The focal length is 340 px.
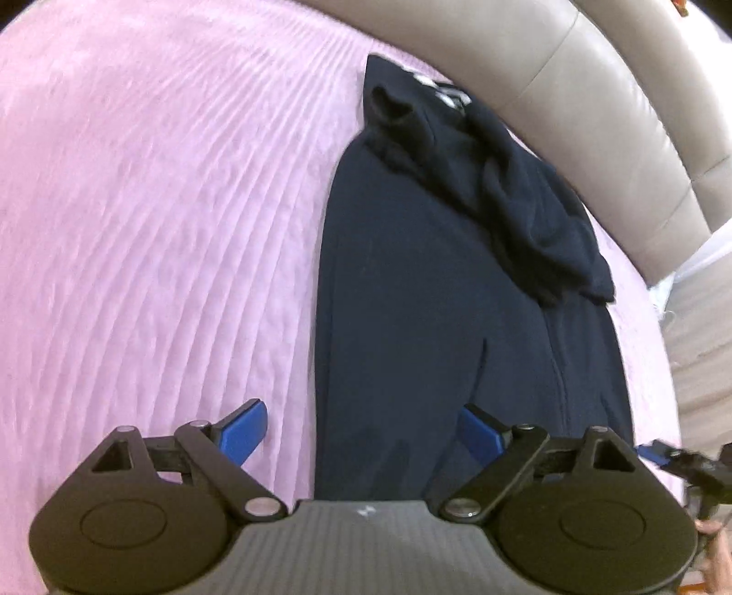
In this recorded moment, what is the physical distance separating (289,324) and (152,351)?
8.0cm

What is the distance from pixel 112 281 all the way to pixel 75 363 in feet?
0.161

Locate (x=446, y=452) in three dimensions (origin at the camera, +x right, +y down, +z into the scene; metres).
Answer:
(0.056, 0.087, 0.206)

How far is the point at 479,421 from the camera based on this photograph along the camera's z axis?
10.8 centimetres

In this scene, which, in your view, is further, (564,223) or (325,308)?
(564,223)

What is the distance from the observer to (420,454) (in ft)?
0.644

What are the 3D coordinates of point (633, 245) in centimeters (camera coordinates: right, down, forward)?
(78.5, -21.7, 72.6)

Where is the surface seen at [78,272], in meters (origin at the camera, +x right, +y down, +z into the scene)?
(-0.155, -0.026, 0.136)

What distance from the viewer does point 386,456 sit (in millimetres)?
186

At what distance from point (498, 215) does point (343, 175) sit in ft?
0.543

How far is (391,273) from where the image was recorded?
243 millimetres

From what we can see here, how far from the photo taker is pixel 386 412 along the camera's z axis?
7.77 inches

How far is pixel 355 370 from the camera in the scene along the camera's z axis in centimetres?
19.9

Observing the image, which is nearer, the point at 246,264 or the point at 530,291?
the point at 246,264

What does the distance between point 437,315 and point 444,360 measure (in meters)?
0.035

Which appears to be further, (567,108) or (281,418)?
(567,108)

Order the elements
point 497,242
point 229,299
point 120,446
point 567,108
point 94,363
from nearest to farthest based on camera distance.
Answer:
1. point 120,446
2. point 94,363
3. point 229,299
4. point 497,242
5. point 567,108

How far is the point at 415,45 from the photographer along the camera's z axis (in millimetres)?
429

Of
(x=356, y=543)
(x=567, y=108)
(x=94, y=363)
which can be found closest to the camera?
(x=356, y=543)

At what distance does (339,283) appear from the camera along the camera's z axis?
217 millimetres

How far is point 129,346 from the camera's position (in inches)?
5.69

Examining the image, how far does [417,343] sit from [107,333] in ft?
0.630

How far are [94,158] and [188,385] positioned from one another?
15.2cm
